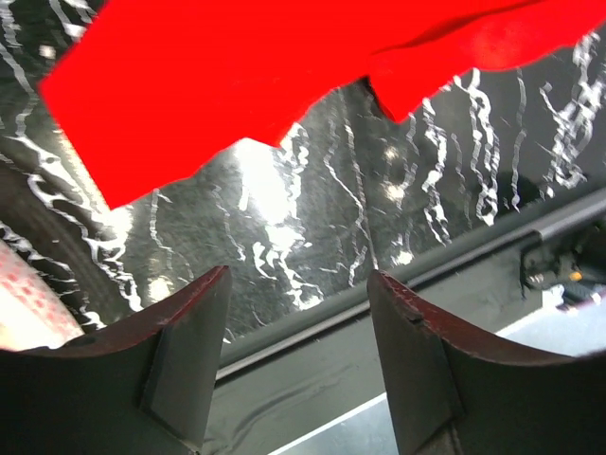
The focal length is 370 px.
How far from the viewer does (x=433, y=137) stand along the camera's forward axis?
0.332 meters

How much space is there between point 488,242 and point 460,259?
39 millimetres

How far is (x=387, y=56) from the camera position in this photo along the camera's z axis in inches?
10.68

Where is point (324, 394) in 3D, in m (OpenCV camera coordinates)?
(0.022, 0.181, 0.406)

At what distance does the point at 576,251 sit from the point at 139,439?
1.674ft

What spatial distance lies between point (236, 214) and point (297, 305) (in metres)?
0.111

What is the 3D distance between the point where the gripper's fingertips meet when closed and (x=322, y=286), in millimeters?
208

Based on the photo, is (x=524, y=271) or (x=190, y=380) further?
(x=524, y=271)

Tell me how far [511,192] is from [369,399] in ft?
0.927

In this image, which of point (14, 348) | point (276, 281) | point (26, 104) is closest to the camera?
point (14, 348)

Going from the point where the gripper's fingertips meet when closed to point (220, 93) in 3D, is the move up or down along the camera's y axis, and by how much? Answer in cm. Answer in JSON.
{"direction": "up", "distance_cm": 11.4}

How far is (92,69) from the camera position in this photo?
0.742 feet

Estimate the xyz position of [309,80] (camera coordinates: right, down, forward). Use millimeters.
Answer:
(3, -108, 265)

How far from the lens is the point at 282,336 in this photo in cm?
36.2

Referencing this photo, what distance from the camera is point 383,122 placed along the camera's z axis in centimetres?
31.1

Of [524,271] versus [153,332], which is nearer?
[153,332]

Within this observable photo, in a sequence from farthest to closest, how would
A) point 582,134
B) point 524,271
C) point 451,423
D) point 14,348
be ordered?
point 524,271
point 582,134
point 14,348
point 451,423

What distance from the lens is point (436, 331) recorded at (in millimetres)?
86

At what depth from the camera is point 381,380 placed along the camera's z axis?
427 millimetres

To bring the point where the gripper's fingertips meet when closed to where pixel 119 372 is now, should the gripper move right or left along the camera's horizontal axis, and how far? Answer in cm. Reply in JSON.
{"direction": "left", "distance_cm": 2.8}

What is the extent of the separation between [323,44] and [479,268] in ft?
0.980

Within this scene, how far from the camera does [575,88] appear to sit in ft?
1.197

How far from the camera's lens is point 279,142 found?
28.5cm

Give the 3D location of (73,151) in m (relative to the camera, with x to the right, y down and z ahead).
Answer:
(-0.154, -0.053, 0.244)

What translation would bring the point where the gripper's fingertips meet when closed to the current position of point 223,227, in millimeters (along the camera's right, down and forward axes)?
(-63, -23, 149)

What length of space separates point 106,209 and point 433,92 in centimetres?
27.3

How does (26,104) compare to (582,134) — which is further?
(582,134)
